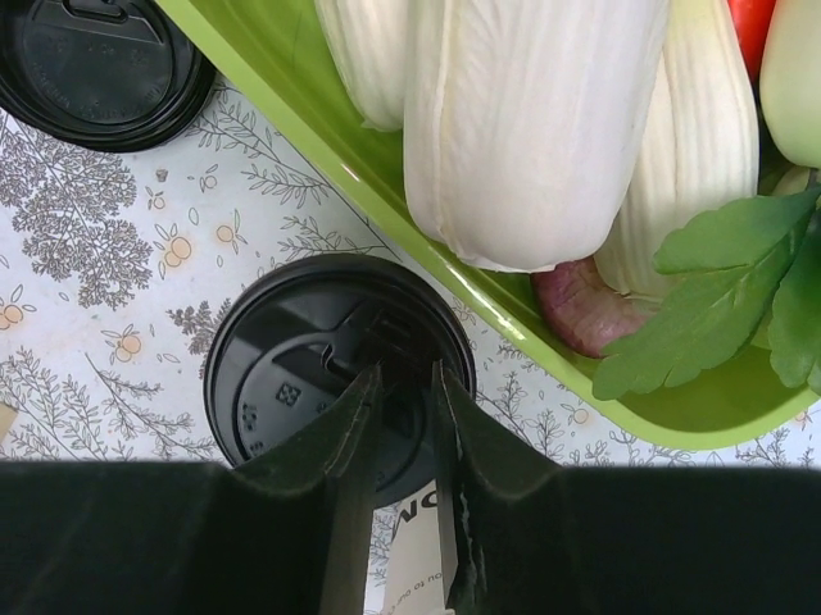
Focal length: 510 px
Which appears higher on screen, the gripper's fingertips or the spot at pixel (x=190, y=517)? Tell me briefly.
In the image, the gripper's fingertips appear higher than the spot at pixel (x=190, y=517).

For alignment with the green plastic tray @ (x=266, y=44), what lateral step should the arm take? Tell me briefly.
Probably 66 mm left.

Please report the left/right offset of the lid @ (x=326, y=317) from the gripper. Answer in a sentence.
I'd say 24 mm left.

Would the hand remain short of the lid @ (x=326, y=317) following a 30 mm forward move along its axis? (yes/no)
No.

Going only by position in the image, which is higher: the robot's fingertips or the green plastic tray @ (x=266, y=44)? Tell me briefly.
The green plastic tray @ (x=266, y=44) is higher in the image.

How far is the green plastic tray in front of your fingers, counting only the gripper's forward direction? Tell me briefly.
About 162 mm, forward only.

